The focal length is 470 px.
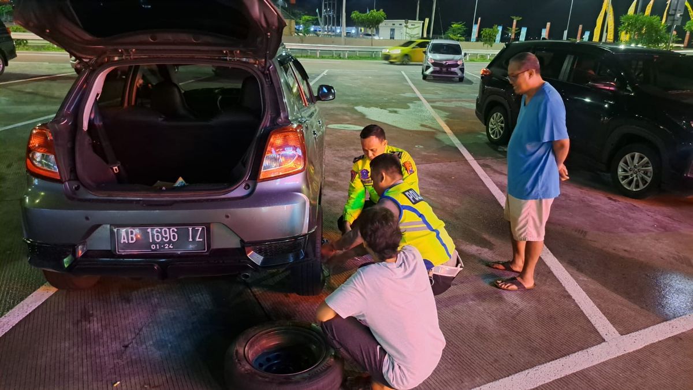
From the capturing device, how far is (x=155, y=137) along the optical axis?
3.46 m

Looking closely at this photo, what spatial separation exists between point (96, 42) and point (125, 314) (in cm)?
172

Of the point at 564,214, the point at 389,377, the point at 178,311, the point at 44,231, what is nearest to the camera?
the point at 389,377

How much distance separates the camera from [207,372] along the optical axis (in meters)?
2.53

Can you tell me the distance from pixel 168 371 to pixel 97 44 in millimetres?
1991

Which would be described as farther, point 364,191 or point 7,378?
point 364,191

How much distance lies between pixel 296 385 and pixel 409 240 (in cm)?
102

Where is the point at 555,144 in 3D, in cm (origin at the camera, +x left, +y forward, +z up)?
(-147, 330, 35)

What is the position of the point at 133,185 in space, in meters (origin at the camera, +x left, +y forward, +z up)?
(1.30, 2.86, 0.06)

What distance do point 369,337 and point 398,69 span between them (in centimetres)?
2184

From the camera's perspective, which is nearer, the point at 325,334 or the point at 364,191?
the point at 325,334

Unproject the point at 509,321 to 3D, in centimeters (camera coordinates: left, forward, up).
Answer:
(-110, 317, -86)

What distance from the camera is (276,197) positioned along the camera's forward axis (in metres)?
2.63

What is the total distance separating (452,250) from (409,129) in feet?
21.7

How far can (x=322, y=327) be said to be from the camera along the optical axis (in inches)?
88.7

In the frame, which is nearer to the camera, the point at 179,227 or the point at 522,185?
the point at 179,227

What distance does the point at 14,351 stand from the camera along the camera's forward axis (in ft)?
8.66

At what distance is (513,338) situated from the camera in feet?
9.77

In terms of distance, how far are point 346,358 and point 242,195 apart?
1.15 metres

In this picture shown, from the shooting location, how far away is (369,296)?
2010 millimetres

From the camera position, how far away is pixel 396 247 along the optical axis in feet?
6.80

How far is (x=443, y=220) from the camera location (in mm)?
4848

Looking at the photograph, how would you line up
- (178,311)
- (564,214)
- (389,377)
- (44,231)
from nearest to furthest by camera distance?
(389,377), (44,231), (178,311), (564,214)
